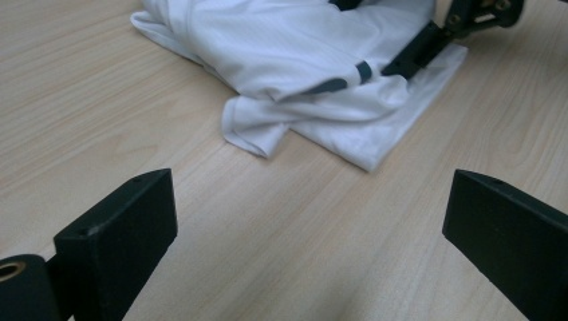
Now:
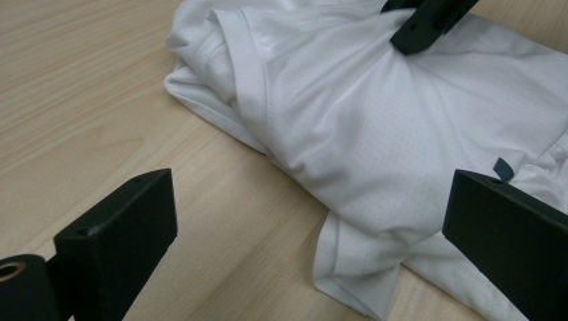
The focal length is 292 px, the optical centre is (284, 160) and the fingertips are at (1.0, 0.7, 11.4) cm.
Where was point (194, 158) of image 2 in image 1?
[206, 163]
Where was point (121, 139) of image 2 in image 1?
[138, 146]
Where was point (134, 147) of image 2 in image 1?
[150, 154]
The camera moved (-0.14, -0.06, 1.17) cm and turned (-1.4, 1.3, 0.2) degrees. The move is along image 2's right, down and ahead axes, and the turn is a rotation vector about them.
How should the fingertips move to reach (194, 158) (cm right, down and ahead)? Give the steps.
Match in image 1: (206, 163)
Lens distortion: small
With the camera's turn undone = (206, 163) rotated by (1.4, -1.3, -0.2) degrees = (199, 156)
Shift in x = 199 - 194 = 5 px, too small to triangulate
Depth: about 15.8 cm
Right of the camera = (x - centre x) * depth / focal length = (194 - 284) * 15.8 / 292 = -4.9 cm
Down from the camera = (y - centre y) * depth / focal length = (158 - 160) * 15.8 / 292 = -0.1 cm
Offset = (right, down, depth) - fingertips = (-4.9, -0.1, 15.8) - (1.0, 0.7, 11.4) = (-5.9, -0.8, 4.4) cm
Would the fingertips close on that exact spot? no
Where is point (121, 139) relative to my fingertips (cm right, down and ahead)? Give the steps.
Match in image 1: (138, 146)
Lens distortion: small
With the camera's turn undone = (138, 146) rotated by (1.4, -1.3, -0.2) degrees = (129, 139)
Shift in x = 129 - 121 = 8 px, too small to triangulate
Depth: about 16.0 cm
Right of the camera = (x - centre x) * depth / focal length = (121 - 284) * 16.0 / 292 = -8.9 cm
Down from the camera = (y - centre y) * depth / focal length = (139 - 160) * 16.0 / 292 = -1.2 cm
Offset = (right, down, depth) - fingertips = (-8.9, -1.2, 16.0) - (1.0, 0.7, 11.4) = (-9.9, -1.9, 4.6) cm
Would the fingertips close on that exact spot? no
